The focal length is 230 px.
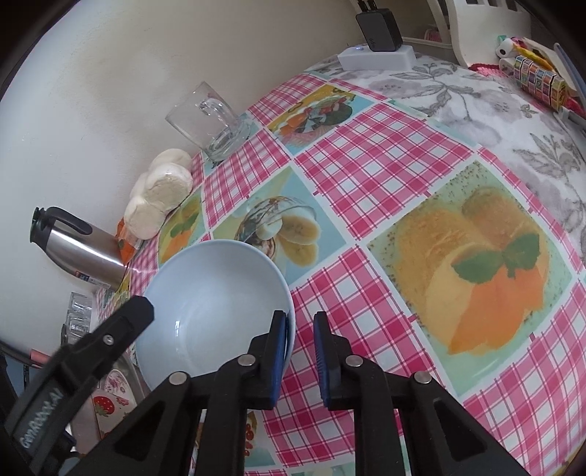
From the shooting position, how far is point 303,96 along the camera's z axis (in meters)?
0.272

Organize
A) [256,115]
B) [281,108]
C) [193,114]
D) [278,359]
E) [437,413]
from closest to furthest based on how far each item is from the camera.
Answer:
[437,413] < [278,359] < [193,114] < [281,108] < [256,115]

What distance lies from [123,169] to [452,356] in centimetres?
60.4

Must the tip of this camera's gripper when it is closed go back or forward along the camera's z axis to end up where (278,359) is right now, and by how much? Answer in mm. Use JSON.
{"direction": "back", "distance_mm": 49}

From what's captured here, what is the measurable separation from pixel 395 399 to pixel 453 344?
0.060 metres

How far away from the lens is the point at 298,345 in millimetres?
144

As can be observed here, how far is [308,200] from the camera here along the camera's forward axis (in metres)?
0.186

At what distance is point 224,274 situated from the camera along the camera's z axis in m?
0.149

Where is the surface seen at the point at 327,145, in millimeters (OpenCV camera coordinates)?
(30, -112, 202)

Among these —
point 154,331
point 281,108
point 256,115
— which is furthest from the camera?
point 256,115

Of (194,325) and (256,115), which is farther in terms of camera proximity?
(256,115)

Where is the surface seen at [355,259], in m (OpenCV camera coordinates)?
(0.039, 0.001, 0.145)

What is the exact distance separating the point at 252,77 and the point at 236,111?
0.085m

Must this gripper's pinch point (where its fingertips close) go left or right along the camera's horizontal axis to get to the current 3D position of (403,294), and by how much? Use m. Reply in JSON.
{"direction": "right", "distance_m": 0.061}

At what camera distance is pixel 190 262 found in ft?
0.476

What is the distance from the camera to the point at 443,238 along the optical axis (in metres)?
0.119

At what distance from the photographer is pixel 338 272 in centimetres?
14.8

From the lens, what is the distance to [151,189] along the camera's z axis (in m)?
0.279

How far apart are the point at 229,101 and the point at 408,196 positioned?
0.415 meters

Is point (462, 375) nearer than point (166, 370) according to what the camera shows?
Yes

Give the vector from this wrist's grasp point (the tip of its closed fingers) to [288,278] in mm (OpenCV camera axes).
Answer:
(-8, -21, 38)

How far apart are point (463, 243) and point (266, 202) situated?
6.82 inches

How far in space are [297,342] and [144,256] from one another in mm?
338

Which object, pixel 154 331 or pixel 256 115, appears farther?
pixel 256 115

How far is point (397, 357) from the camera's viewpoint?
0.359 feet

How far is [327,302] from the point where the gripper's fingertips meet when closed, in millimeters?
25

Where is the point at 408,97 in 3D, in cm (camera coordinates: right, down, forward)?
(12.1, -17.4, 17.5)
